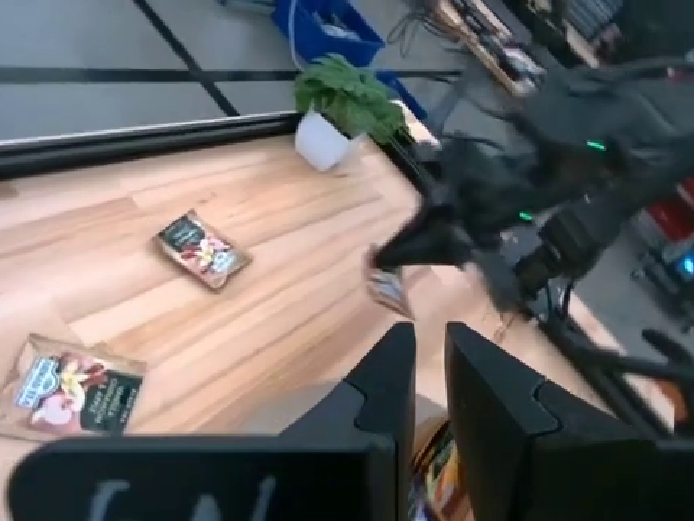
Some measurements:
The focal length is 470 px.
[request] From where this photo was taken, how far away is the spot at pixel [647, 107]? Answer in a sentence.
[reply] I'd estimate 355 mm.
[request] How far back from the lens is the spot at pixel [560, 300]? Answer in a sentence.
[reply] I'd say 694 mm.
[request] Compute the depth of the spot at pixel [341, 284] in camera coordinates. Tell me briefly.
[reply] Somewhere near 523 mm.
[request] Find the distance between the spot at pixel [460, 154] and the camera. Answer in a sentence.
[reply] The spot at pixel [460, 154] sits about 359 mm away.
